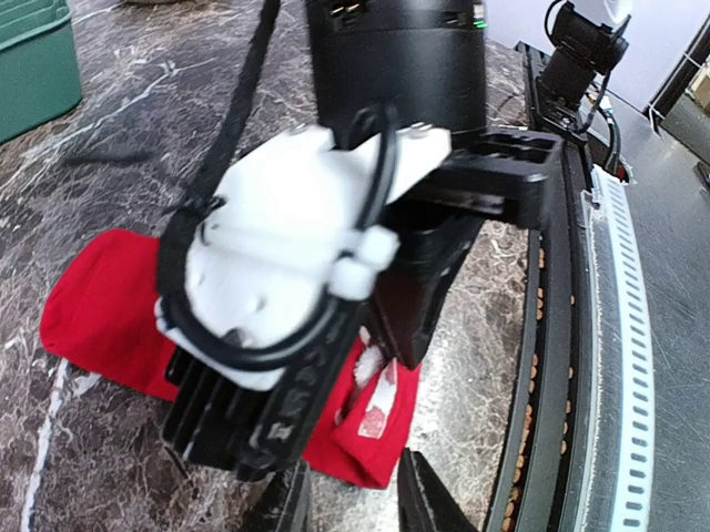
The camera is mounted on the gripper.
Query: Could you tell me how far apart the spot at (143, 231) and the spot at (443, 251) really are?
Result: 17.3 cm
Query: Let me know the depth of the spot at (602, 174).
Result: 34.0 cm
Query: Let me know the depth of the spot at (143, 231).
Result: 19.8 cm
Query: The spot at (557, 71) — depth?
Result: 37.3 cm
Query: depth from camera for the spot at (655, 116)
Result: 50.3 cm
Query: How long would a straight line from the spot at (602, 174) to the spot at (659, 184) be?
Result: 14.1 cm
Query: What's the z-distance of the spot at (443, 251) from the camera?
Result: 10.3 cm
